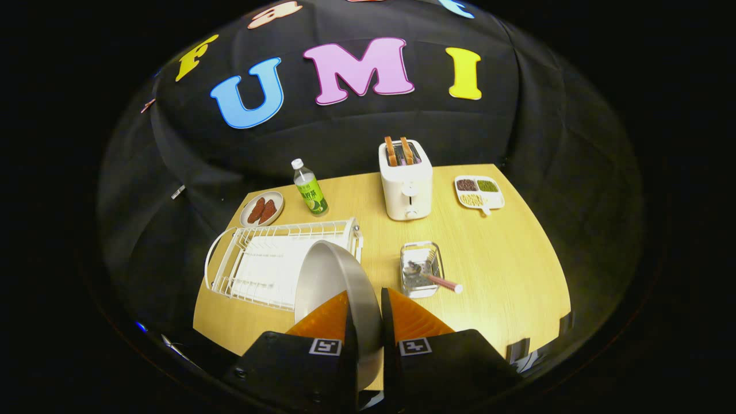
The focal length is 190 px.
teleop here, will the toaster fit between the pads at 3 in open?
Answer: no
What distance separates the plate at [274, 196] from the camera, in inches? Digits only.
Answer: 25.4
